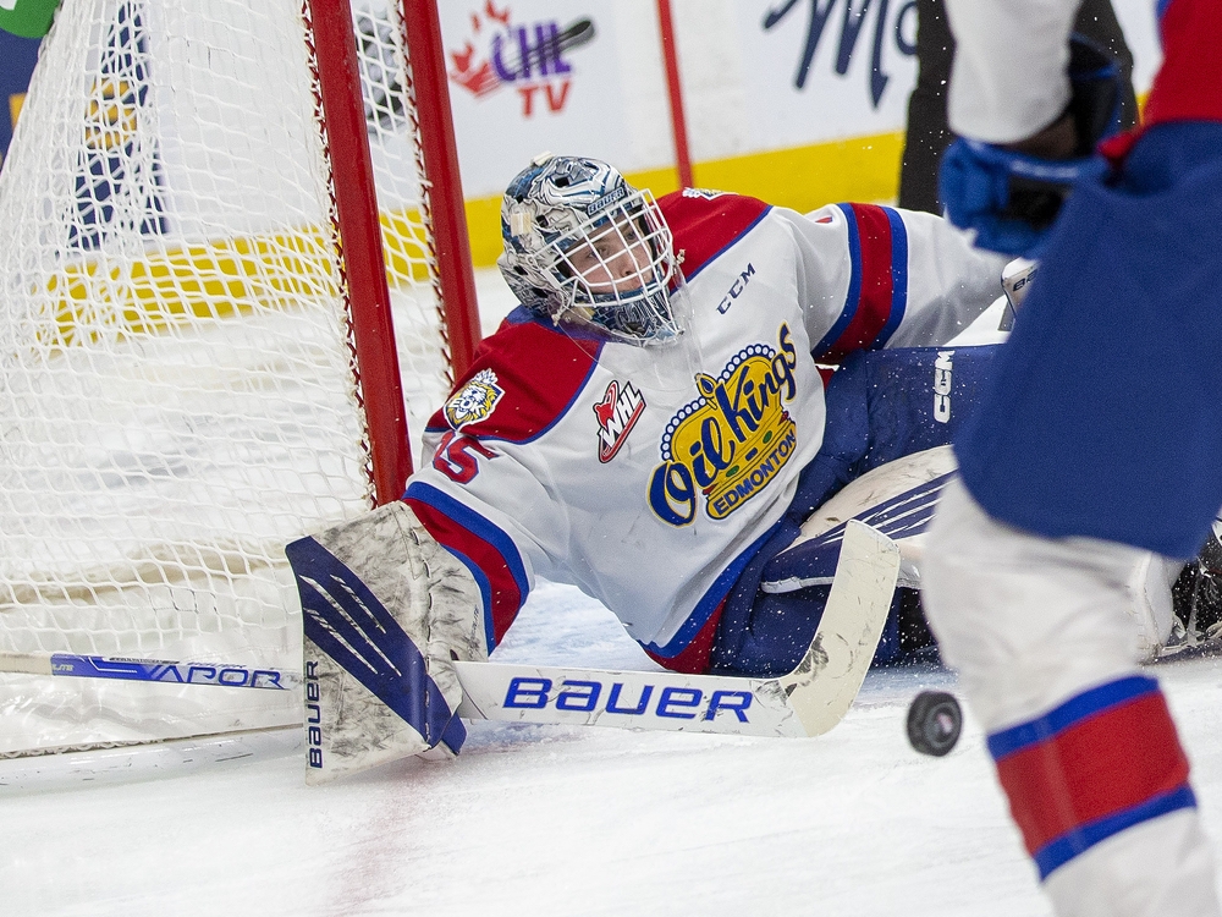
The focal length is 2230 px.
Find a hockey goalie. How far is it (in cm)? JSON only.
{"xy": [655, 449], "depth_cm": 321.2}
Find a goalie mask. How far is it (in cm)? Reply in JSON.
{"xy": [589, 250], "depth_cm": 316.8}
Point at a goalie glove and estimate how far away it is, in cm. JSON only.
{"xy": [383, 642], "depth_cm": 304.8}
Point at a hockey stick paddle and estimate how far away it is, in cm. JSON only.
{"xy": [716, 693], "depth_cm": 294.4}
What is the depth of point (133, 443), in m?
3.806
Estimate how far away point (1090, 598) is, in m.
2.029
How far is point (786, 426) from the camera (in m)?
3.374
